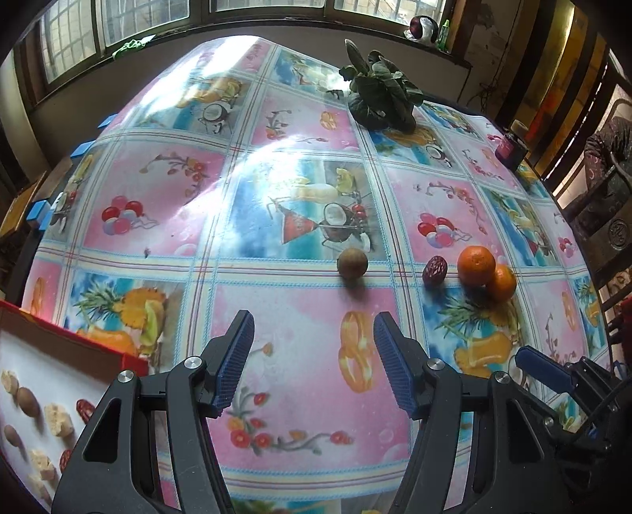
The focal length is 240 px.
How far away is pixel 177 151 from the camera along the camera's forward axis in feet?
0.680

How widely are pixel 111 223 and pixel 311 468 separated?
251mm

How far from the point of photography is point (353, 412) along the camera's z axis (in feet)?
0.414

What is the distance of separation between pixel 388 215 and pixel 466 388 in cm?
17.2

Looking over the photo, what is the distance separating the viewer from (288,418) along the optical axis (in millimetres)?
122

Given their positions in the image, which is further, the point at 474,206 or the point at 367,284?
the point at 474,206

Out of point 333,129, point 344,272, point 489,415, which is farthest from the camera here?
point 333,129

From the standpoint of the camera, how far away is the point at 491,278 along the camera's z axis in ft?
0.543

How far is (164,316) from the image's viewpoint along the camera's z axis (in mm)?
145

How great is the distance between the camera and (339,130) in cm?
28.5

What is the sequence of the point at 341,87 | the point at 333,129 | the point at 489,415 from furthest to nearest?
the point at 341,87 → the point at 333,129 → the point at 489,415

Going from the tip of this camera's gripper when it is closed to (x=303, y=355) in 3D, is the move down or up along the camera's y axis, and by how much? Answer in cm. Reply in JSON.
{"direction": "down", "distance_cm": 2.6}

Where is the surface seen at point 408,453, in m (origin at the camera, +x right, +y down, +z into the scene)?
(0.061, 0.125, 0.110)

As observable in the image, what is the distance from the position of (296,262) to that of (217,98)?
0.240 m

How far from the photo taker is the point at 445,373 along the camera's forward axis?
0.067 m

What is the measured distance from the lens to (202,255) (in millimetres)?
173

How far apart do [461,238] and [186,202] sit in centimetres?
26.7

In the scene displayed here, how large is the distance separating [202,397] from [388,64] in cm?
47.9

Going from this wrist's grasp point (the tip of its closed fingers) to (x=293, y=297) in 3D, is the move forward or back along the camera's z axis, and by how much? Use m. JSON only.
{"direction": "forward", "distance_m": 0.033}

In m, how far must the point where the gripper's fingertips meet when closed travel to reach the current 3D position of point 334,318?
0.031

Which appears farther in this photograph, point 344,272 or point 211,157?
point 211,157

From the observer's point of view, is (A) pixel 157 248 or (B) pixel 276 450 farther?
(A) pixel 157 248

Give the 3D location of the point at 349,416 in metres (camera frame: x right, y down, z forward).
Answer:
(0.022, 0.096, 0.124)

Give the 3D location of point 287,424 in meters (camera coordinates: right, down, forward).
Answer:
(-0.015, 0.098, 0.119)

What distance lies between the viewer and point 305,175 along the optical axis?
228 millimetres

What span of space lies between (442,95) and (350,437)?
1.503 m

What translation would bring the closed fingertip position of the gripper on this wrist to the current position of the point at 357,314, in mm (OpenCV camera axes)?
(30, 3, 30)
